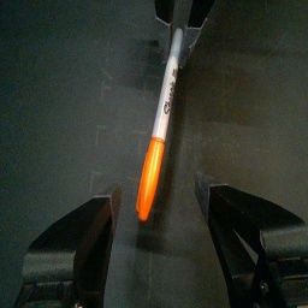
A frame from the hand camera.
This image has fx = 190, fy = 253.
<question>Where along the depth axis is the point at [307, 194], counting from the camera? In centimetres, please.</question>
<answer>About 16.4 cm from the camera.</answer>
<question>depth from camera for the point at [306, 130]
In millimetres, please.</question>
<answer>Estimated at 173 mm.</answer>
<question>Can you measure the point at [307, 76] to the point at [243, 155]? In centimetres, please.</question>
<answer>approx 8.8 cm</answer>
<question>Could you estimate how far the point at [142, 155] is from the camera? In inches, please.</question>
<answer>Somewhere near 7.1 in.</answer>
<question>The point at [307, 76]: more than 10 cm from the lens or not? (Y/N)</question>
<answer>Y</answer>
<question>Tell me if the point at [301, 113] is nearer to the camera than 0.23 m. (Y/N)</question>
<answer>Y</answer>
